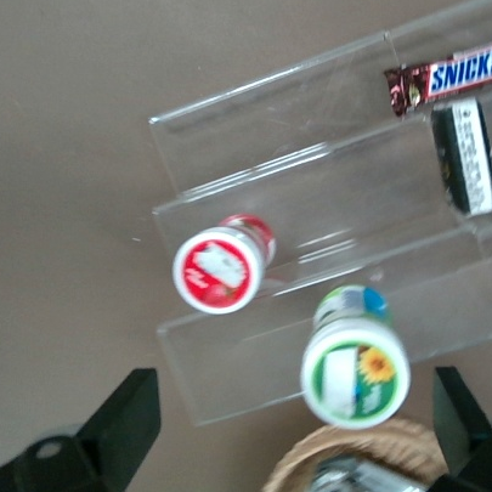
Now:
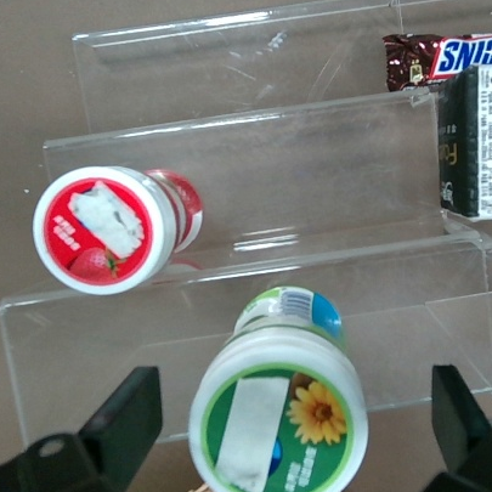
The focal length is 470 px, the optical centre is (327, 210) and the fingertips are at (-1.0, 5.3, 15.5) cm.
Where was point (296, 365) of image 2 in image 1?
[358, 340]
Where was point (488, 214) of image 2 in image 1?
[478, 210]
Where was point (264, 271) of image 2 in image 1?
[327, 278]
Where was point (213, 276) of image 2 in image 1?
[293, 287]
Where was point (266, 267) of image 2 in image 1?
[328, 275]
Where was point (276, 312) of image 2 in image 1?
[340, 307]
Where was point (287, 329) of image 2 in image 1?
[349, 319]
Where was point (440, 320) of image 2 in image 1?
[457, 289]
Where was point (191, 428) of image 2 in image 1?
[303, 388]
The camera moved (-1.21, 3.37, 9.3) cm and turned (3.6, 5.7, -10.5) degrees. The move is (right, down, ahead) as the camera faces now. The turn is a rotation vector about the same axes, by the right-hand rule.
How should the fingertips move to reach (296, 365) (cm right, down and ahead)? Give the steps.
In image 1: (358, 340)
Lens distortion: small
With the camera's turn undone = (358, 340) rotated by (-3.6, -5.7, 10.5) degrees = (284, 372)
Parallax in x = 284 - 296 = -12 px
Pixels from centre = 284 - 327 = -43 px
Depth = (focal length × move right - pixels from centre × move ahead) / parallax = (470 × (-1.21) - (-43) × 9.3) / (-12) = (-568.7 - (-399.9)) / (-12) = -168.8 / (-12) = 14.1 cm
Right of the camera = (x - centre x) × depth / focal length = (296 - 327) × 14.1 / 470 = -0.9 cm
Down from the camera = (y - centre y) × depth / focal length = (365 - 210) × 14.1 / 470 = 4.7 cm
Offset = (right, down, depth) - fingertips = (-0.9, 4.7, 14.1) - (-1.0, 5.3, 15.5) = (0.1, -0.6, -1.4) cm
Between the fingers? yes
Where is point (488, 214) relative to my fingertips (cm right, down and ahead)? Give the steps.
In image 1: (478, 210)
Lens distortion: small
With the camera's turn undone = (478, 210) rotated by (-3.6, -5.7, 10.5) degrees = (423, 262)
Parallax in x = 423 - 488 = -65 px
Pixels from centre = 423 - 327 = 96 px
Depth = (focal length × move right - pixels from centre × move ahead) / parallax = (470 × (-1.21) - 96 × 9.3) / (-65) = (-568.7 - 892.8) / (-65) = -1461.5 / (-65) = 22.5 cm
Right of the camera = (x - centre x) × depth / focal length = (488 - 327) × 22.5 / 470 = 7.7 cm
Down from the camera = (y - centre y) × depth / focal length = (214 - 210) × 22.5 / 470 = 0.2 cm
Offset = (right, down, depth) - fingertips = (7.7, 0.2, 22.5) - (-1.0, 5.3, 15.5) = (8.7, -5.1, 7.0) cm
Between the fingers? no
